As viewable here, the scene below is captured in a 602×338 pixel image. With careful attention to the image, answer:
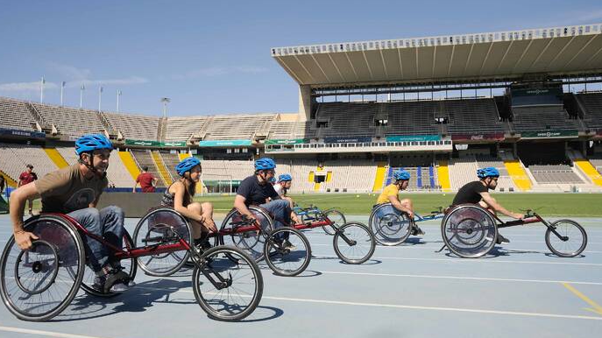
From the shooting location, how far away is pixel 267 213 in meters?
6.56

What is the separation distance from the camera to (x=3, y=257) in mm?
4111

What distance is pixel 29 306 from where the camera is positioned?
4110mm

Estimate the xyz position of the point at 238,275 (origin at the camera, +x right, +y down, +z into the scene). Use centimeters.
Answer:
(-59, 100, 418)

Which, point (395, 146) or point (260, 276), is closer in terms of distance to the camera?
point (260, 276)

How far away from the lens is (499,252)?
7.81m

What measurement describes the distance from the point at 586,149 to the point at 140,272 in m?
59.8

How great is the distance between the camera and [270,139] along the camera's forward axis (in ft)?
191

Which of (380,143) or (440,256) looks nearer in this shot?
(440,256)

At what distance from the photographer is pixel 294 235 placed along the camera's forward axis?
6.12 metres

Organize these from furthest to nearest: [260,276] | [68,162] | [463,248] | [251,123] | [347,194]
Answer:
1. [251,123]
2. [68,162]
3. [347,194]
4. [463,248]
5. [260,276]

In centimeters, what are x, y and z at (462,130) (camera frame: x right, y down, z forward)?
(1944, -460, 5326)

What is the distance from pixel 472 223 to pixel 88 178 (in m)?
5.76

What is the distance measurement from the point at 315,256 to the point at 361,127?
5083cm

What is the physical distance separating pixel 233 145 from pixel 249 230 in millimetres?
54706

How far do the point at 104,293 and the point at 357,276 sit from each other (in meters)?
3.03

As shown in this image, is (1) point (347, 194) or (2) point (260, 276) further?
(1) point (347, 194)

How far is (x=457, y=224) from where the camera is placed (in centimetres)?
733

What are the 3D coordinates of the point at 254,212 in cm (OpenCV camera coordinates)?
(-69, 64, 657)

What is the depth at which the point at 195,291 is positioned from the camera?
4029mm

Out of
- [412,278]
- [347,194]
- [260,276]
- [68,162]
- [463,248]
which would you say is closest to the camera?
[260,276]

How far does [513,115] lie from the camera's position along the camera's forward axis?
5359 centimetres

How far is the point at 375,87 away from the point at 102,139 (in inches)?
2207
